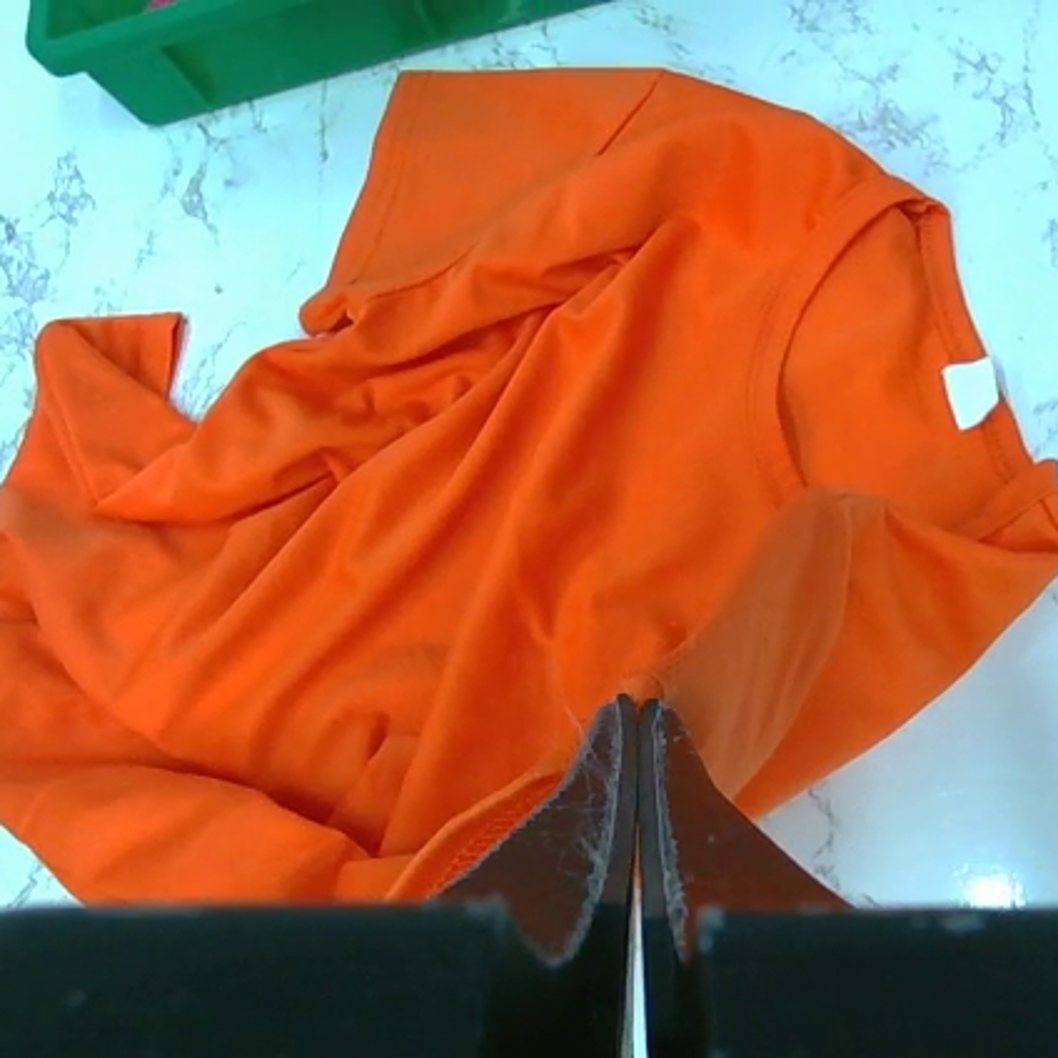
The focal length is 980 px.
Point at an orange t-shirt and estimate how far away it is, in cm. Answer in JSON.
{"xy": [480, 500], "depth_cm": 38.3}
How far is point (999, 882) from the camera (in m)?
0.316
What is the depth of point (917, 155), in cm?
39.6
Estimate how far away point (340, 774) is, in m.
0.365
